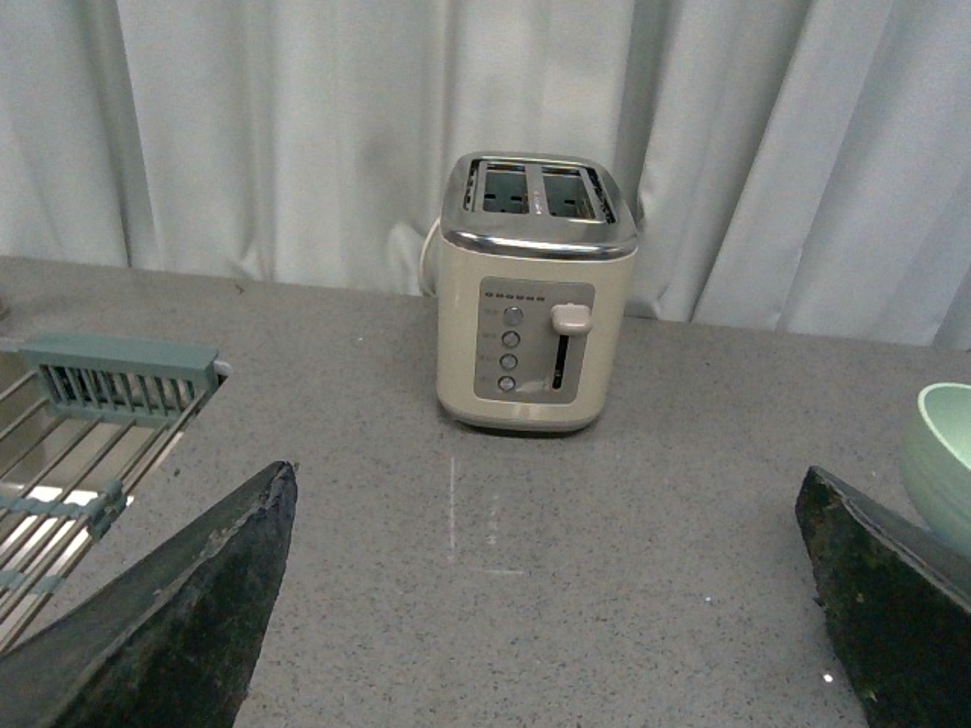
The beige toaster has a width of 14.4 centimeters.
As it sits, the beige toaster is 19.0 centimeters tall.
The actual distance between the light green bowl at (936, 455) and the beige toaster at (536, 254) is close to 26.1 centimeters.
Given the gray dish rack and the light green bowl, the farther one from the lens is the gray dish rack.
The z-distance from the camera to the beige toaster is 42.4 centimeters.
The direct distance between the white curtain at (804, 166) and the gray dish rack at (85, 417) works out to 78.1 centimeters.
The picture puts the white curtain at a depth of 60.3 centimeters.
